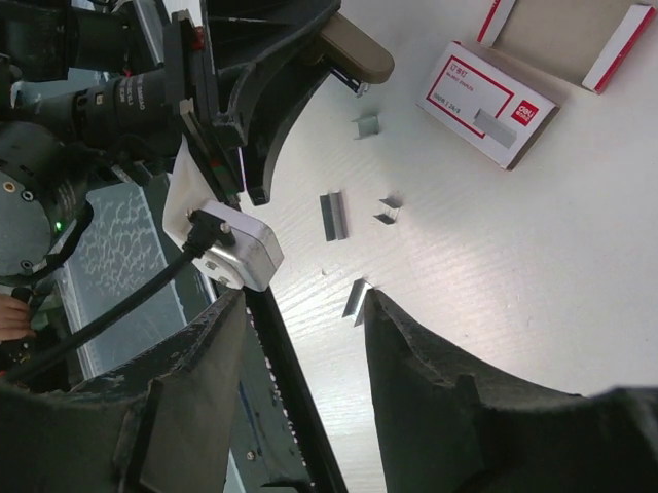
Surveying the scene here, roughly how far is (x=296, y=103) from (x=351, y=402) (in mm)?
231

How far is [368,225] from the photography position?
31.6 centimetres

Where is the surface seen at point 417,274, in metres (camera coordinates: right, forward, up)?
(0.058, 0.295, -0.019)

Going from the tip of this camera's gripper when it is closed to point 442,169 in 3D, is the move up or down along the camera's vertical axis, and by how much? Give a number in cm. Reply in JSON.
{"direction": "up", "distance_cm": 6.4}

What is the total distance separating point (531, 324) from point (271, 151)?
178 millimetres

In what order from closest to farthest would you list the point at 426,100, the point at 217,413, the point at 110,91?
the point at 217,413 < the point at 110,91 < the point at 426,100

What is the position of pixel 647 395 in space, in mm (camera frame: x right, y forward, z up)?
(24, 35, -12)

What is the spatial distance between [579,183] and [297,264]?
216mm

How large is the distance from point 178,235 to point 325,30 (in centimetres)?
14.7

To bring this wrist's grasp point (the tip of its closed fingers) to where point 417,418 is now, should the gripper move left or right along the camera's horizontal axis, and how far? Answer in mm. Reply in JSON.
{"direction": "right", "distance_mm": 25}

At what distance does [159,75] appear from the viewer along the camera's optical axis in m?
0.233

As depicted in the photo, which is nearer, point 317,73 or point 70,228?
point 70,228

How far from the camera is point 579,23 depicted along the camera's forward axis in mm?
213

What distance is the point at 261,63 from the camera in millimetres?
224

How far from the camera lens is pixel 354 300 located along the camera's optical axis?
334 millimetres

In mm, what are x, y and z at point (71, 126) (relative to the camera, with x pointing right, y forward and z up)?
(-139, 230, 64)

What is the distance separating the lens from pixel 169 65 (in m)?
0.223

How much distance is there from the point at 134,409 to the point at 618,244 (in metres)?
0.232

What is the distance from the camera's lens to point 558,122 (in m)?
0.226

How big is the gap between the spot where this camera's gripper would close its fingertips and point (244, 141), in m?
0.102

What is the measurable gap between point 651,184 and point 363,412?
243 millimetres

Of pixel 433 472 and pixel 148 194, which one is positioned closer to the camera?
pixel 433 472

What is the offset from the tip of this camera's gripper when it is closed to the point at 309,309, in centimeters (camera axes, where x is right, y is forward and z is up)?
(-0.8, 22.0, -3.6)

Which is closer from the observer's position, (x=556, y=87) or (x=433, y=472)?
(x=433, y=472)

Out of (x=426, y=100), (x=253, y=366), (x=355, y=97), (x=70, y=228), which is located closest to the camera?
(x=70, y=228)

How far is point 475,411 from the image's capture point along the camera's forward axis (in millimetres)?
54

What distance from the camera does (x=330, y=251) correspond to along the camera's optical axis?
34.4 centimetres
